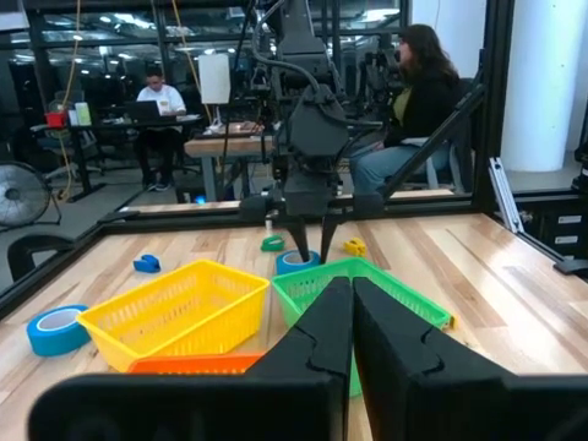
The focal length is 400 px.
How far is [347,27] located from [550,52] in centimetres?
189.6

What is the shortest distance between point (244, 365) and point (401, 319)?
24.6cm

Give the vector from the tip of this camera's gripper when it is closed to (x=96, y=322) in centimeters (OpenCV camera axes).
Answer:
(-20.0, 7.5, 26.8)

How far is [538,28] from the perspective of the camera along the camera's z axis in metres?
3.218

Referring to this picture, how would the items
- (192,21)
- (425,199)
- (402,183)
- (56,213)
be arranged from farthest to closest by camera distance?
1. (192,21)
2. (56,213)
3. (425,199)
4. (402,183)

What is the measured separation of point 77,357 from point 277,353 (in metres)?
0.425

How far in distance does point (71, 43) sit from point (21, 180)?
1.520 metres

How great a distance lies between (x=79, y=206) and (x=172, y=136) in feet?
3.395

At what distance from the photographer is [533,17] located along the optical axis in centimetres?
320.9

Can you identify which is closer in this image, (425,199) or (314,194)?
(314,194)

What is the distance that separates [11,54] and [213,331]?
4.826 meters

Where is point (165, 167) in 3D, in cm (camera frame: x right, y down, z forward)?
(-116.5, -48.6, 370.0)

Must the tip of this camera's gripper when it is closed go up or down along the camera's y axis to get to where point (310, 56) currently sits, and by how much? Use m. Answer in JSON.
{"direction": "up", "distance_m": 0.224}

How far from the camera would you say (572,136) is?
3631 mm

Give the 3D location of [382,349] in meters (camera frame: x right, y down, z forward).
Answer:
(0.017, 0.024, 0.073)

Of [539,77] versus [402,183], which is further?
[539,77]

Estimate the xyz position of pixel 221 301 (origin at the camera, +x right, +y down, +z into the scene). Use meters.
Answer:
(-0.084, 0.095, 0.466)

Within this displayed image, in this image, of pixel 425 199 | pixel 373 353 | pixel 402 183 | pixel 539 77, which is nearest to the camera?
pixel 373 353

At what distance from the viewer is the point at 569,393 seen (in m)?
0.034

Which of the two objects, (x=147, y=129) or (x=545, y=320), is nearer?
(x=545, y=320)

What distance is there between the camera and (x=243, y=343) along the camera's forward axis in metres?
0.411

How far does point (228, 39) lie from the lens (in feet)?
13.124

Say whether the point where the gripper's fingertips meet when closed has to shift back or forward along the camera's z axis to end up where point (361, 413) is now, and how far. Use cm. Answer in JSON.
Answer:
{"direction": "forward", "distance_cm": 20.2}

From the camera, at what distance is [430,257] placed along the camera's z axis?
574 millimetres

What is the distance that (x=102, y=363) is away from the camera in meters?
0.396

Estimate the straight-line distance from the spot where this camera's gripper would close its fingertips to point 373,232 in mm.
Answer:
591

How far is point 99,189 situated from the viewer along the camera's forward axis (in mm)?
4080
